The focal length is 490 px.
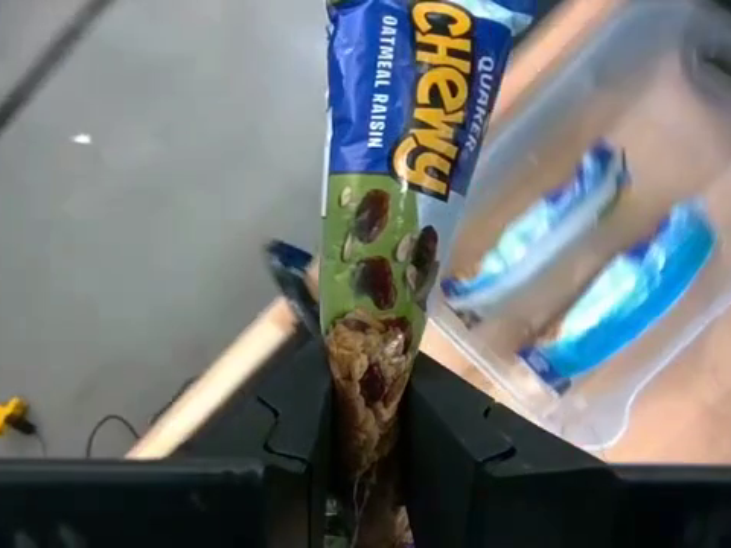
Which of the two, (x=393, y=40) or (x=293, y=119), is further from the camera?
(x=293, y=119)

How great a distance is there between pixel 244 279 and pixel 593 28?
1.03m

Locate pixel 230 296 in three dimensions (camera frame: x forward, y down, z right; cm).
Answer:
(123.2, 5.6, -34.5)

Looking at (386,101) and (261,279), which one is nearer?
(386,101)

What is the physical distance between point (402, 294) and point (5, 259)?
5.441 ft

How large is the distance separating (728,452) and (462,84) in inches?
12.61

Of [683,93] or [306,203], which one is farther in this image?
[306,203]

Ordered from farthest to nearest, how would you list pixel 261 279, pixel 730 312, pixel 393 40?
pixel 261 279 > pixel 730 312 > pixel 393 40

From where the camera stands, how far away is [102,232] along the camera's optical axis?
1.31 metres

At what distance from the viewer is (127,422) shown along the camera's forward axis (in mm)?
1238

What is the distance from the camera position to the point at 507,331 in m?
0.33

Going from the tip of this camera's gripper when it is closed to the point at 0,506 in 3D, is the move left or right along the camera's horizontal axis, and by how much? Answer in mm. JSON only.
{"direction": "left", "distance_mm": 26}

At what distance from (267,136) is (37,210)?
28.48 inches

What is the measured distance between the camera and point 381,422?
0.275ft

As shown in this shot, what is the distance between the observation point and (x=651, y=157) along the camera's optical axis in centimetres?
32.5

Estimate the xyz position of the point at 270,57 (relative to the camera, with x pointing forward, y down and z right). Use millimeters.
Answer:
(1287, -574, -253)

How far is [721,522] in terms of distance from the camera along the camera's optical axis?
0.04m

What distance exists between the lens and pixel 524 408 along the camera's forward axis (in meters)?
0.32

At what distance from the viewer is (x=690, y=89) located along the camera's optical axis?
1.068 ft

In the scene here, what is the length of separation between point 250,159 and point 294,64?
0.27 metres

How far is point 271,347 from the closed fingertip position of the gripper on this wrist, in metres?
0.25

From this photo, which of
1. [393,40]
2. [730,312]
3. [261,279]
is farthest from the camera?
[261,279]

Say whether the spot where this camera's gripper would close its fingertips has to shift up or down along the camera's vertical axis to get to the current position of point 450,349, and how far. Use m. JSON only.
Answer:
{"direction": "down", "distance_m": 0.030}

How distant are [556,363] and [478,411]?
264 millimetres

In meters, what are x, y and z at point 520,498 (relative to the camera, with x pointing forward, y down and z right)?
(0.050, 0.022, 0.015)

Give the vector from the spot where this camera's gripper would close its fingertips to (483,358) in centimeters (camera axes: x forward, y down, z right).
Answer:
(21.8, 3.5, 7.6)

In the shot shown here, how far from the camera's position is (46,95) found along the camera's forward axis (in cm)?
137.0
